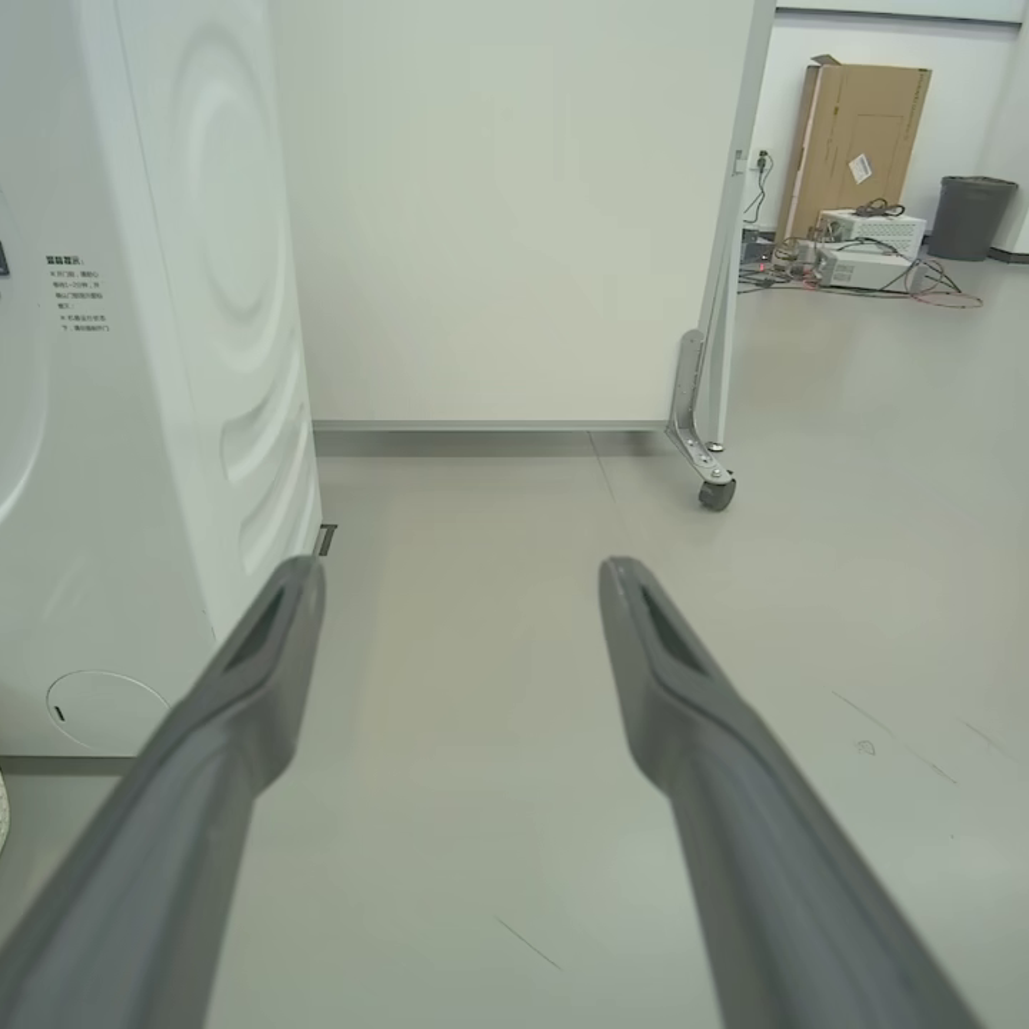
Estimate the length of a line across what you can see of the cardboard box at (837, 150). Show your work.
Real size ≈ 45.1 cm
Edge pixels: (796, 142), (906, 165)
Apparent size = √((906 - 796)² + (165 - 142)²) = 112 px
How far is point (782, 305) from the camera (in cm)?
214.1
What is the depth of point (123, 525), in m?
0.51
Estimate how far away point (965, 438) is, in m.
1.30
